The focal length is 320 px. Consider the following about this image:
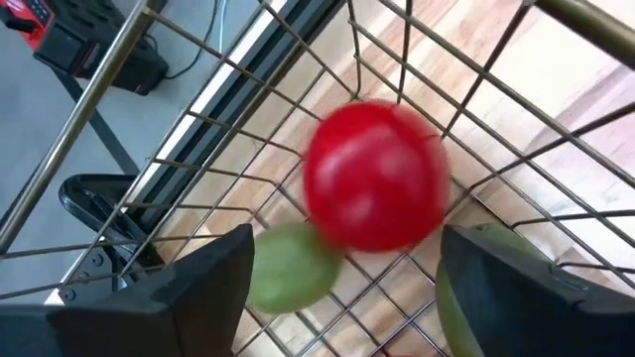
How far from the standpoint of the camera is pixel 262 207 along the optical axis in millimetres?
215

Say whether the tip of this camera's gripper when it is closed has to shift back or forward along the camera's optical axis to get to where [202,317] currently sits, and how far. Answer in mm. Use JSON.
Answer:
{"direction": "back", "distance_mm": 39}

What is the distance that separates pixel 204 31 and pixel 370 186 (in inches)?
48.48

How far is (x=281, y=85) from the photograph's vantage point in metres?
0.210

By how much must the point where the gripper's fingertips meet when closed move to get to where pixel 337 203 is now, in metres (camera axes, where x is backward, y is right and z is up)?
(-0.017, -0.003, 0.010)

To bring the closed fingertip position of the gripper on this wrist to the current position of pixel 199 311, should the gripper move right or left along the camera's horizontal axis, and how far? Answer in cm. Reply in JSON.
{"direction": "left", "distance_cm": 3.6}

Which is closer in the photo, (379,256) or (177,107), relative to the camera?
(379,256)

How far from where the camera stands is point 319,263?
0.161 meters

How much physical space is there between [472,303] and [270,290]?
102 mm

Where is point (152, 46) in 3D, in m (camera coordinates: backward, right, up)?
(-1.238, -0.653, 0.526)

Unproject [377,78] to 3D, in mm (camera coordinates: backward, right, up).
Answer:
(-190, 34, 61)

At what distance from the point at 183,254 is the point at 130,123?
1269 mm

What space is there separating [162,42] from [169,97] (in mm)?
230

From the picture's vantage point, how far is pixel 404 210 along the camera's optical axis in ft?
0.395

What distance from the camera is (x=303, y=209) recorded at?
0.673 feet

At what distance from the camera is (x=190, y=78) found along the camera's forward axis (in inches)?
46.34

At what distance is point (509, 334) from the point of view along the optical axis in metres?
0.074

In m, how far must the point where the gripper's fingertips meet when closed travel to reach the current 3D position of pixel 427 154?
0.044

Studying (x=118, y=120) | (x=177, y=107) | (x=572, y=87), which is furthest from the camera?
(x=118, y=120)

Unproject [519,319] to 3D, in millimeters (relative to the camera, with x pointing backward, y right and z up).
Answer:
(-71, 44, -31)

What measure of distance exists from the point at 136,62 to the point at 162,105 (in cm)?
16.8

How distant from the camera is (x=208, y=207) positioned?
22.1cm

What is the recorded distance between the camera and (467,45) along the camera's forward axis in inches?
6.89

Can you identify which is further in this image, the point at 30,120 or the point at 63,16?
the point at 30,120

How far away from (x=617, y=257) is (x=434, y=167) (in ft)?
0.375

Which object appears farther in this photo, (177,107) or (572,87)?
(177,107)

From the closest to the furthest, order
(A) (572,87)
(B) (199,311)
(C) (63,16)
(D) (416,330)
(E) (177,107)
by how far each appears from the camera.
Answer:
(B) (199,311) < (A) (572,87) < (D) (416,330) < (C) (63,16) < (E) (177,107)
